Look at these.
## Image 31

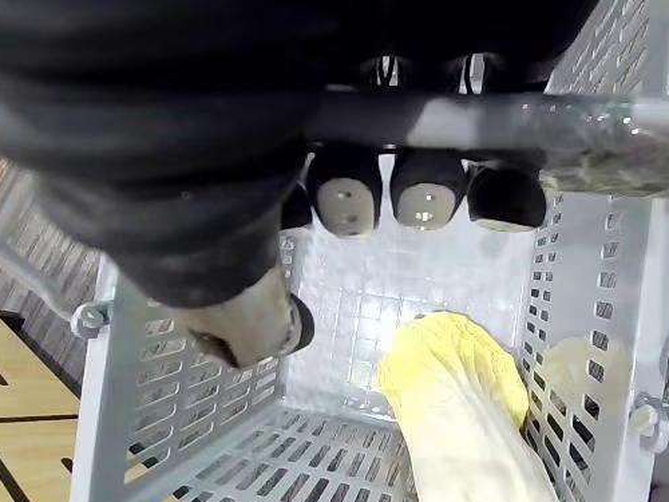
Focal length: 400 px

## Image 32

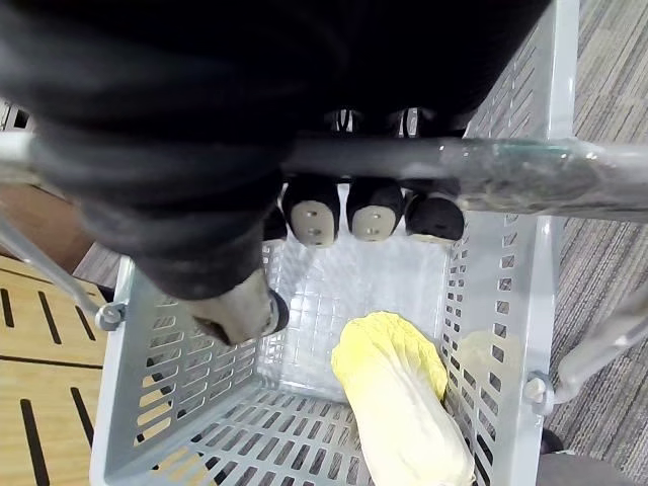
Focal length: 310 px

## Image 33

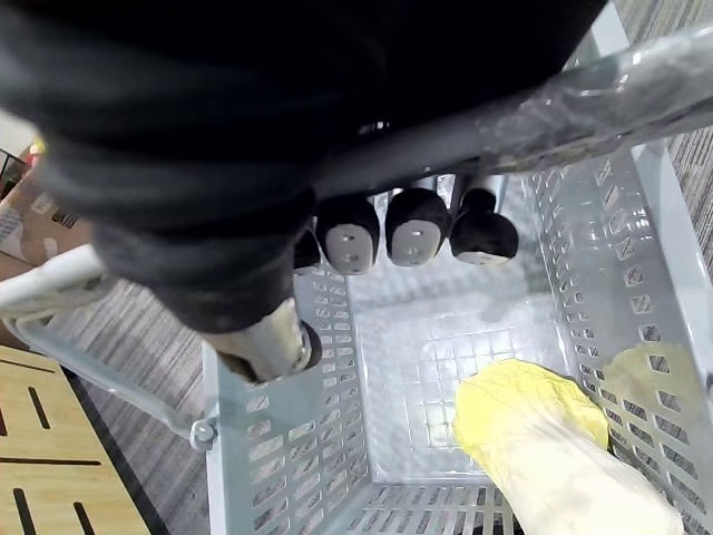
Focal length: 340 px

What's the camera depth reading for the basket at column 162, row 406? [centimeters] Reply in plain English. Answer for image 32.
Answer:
The camera depth at the basket at column 162, row 406 is 24.9 centimeters.
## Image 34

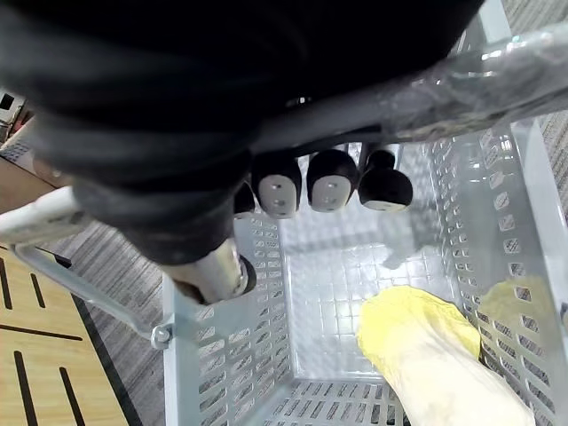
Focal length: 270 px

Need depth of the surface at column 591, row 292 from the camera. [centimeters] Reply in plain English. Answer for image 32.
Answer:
The picture puts the surface at column 591, row 292 at a depth of 53.4 centimeters.
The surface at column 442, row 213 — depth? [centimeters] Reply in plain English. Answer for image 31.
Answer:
The camera sees the surface at column 442, row 213 at a depth of 9.5 centimeters.
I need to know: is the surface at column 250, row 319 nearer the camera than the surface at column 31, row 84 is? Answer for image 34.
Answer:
No
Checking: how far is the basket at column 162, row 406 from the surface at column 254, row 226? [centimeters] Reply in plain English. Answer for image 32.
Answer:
The direct distance between the basket at column 162, row 406 and the surface at column 254, row 226 works out to 25.1 centimeters.
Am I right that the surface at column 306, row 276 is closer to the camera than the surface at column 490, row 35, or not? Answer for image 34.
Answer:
No
